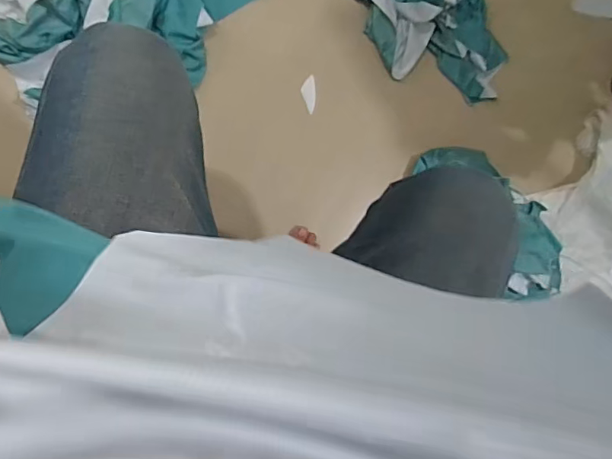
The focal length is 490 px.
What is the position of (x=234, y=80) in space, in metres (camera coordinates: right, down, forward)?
(-0.148, -0.299, 0.986)

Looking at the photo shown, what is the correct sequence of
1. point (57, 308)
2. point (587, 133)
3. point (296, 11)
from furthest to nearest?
point (587, 133) > point (296, 11) > point (57, 308)

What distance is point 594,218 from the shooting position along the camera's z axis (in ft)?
3.815

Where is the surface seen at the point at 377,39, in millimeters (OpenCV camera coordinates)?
(136, -376, 1011)

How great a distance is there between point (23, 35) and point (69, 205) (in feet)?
1.928

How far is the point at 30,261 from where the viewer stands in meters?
0.372

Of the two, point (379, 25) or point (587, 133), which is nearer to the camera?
point (379, 25)

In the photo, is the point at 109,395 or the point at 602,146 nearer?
the point at 109,395

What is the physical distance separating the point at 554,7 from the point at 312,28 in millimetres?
601

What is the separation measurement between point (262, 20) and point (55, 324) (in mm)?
786

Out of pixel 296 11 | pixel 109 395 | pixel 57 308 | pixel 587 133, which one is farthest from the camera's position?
pixel 587 133

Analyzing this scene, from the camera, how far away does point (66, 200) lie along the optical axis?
38.6 cm

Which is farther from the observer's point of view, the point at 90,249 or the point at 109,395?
the point at 90,249

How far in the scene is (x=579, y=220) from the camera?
115.8 centimetres

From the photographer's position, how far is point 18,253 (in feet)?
1.226

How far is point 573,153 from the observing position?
3.764 feet

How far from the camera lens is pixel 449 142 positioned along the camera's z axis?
3.542 ft

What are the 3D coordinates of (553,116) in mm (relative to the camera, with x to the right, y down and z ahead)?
(541, -250, 1167)

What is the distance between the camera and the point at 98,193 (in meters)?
0.387

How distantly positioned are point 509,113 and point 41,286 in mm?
1122

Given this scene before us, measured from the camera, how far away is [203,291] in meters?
0.372

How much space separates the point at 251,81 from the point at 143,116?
1.974 ft

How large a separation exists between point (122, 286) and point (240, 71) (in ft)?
2.331
